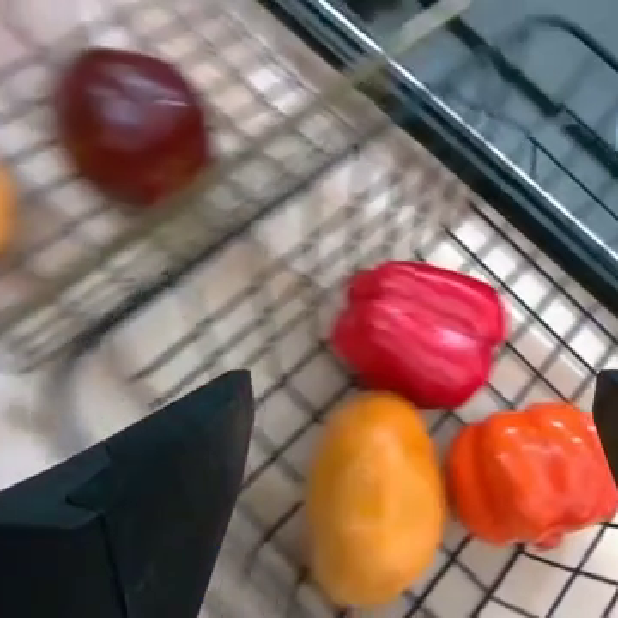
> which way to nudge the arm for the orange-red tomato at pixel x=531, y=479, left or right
right
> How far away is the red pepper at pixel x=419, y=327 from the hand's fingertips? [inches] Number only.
5.9
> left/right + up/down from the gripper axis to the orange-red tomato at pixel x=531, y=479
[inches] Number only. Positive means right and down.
[1.9, 3.7]
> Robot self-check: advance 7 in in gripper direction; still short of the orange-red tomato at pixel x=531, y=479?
no
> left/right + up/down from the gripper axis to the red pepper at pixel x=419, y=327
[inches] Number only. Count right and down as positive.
[0.2, 1.7]
